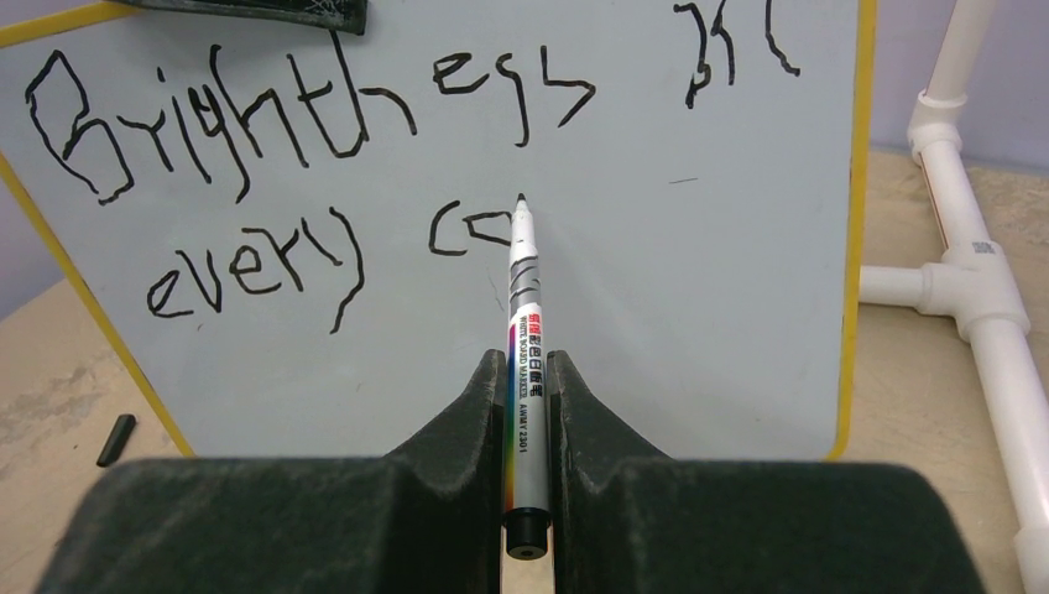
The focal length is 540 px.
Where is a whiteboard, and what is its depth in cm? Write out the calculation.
Pixel: (275, 170)
Endpoints: (42, 229), (849, 229)
Size in pixels = 849 - 42 = 807 px
Physical size ≈ 34.7 cm
Distance = focal length · physical size / size in pixels = 540 · 34.7 / 807 = 23.2 cm
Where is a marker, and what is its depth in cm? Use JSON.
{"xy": [526, 463], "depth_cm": 11.1}
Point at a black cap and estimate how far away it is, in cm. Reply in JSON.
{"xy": [526, 522], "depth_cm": 10.2}
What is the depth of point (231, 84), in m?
0.206
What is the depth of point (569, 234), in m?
0.227
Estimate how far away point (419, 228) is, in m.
0.229
